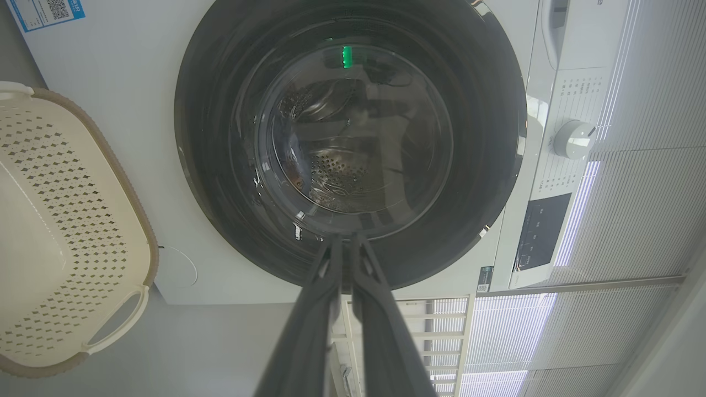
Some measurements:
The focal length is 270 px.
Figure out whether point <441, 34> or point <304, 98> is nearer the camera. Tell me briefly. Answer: Point <441, 34> is nearer the lens.
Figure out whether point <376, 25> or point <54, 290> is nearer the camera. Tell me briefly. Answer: Point <376, 25> is nearer the lens.
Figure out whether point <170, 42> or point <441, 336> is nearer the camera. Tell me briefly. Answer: Point <170, 42> is nearer the lens.
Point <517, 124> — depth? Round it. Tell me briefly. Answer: Point <517, 124> sits about 34 cm away.
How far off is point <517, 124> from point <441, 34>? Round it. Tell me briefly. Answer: Around 15 cm.
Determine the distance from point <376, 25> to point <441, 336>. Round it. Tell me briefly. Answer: I'd say 169 cm.
